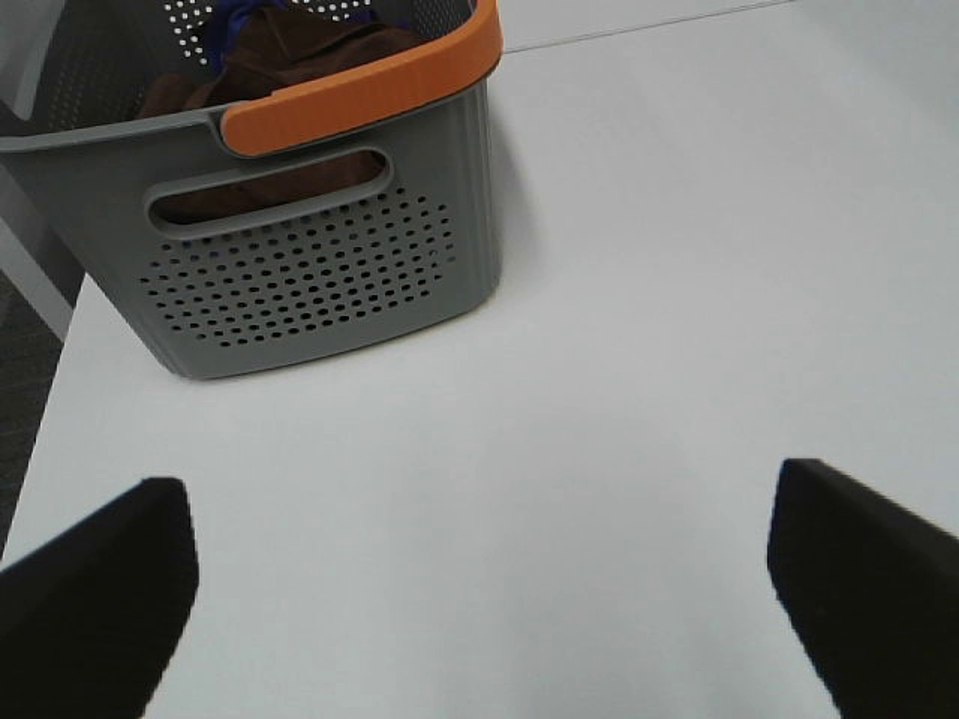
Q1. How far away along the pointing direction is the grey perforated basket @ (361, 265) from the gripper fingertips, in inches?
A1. Approx. 12.0 in

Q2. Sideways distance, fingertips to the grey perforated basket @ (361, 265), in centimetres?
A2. Left: 6.1 cm

